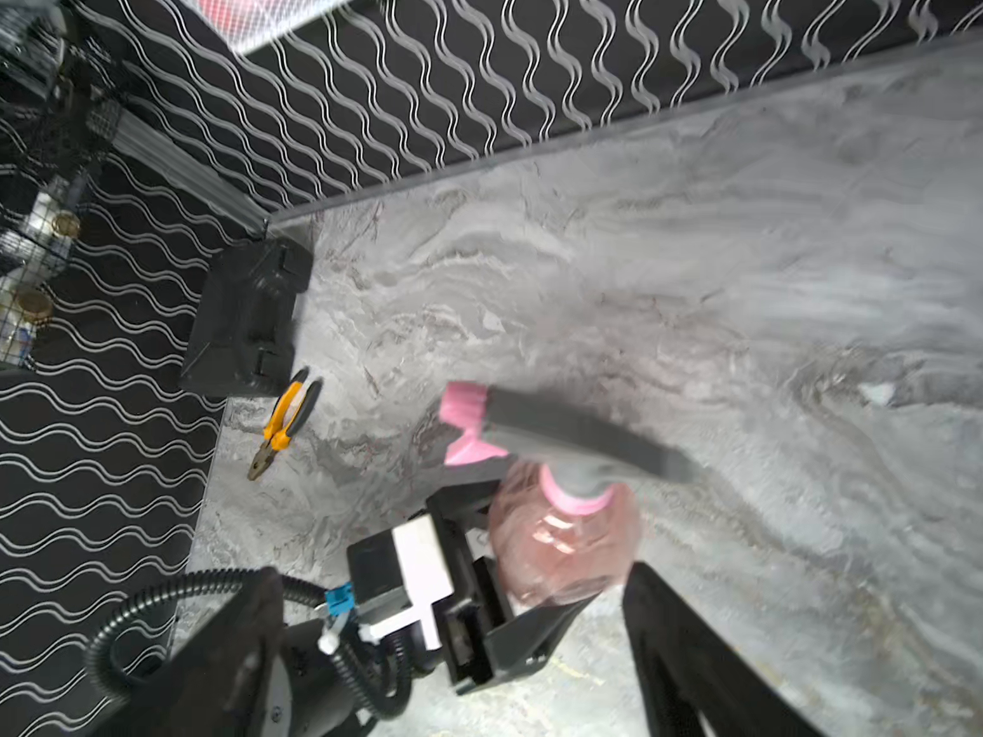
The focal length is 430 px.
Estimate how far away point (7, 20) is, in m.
0.474
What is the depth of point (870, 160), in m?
0.404
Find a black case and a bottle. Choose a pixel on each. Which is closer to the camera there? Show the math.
Black case: at (241, 341), depth ~ 63.7 cm
Bottle: at (562, 518), depth ~ 22.2 cm
Compare the depths: 22.2 < 63.7
Closer to the camera: bottle
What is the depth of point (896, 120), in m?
0.404
